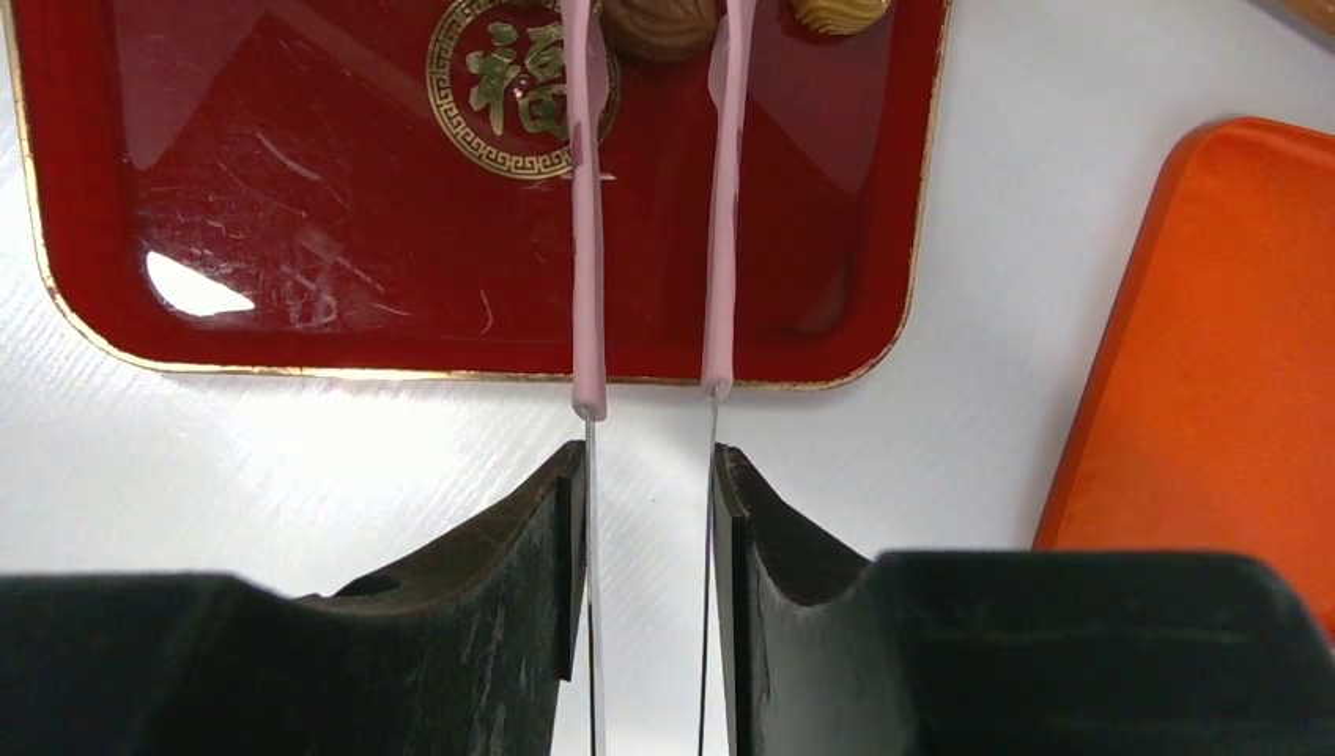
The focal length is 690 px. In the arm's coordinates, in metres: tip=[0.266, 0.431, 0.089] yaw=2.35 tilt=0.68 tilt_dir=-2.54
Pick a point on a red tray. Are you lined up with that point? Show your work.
Red tray: at (303, 224)
Spot straight below the gripper: (631, 389)
Offset right in the image: about -0.095 m
Offset up in the image: about 0.052 m
Image right, in the arm's axes = (cos(yaw), sin(yaw)) = (cos(2.35), sin(2.35)) = (-0.703, 0.711)
Image up, in the arm's axes = (-sin(yaw), cos(yaw)) = (-0.711, -0.703)
Move = offset right * image right + offset up * image up = -0.095 * (-0.703, 0.711) + 0.052 * (-0.711, -0.703) = (0.030, -0.104) m
Target = tip + move = (0.266, 0.431) + (0.030, -0.104) = (0.296, 0.327) m
Distance to move = sqrt(0.030^2 + (-0.104)^2) = 0.108 m
Lined up (within 0.02 m)? 0.108 >= 0.02, so no
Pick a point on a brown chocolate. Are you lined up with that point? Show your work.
Brown chocolate: at (660, 30)
Spot straight below the gripper: (631, 389)
Offset right in the image: about 0.009 m
Offset up in the image: about 0.105 m
Image right, in the arm's axes = (cos(yaw), sin(yaw)) = (cos(2.35), sin(2.35)) = (-0.703, 0.711)
Image up, in the arm's axes = (-sin(yaw), cos(yaw)) = (-0.711, -0.703)
Move = offset right * image right + offset up * image up = 0.009 * (-0.703, 0.711) + 0.105 * (-0.711, -0.703) = (-0.081, -0.067) m
Target = tip + move = (0.266, 0.431) + (-0.081, -0.067) = (0.185, 0.364) m
Distance to move = sqrt((-0.081)^2 + (-0.067)^2) = 0.105 m
Lined up (within 0.02 m)? 0.105 >= 0.02, so no
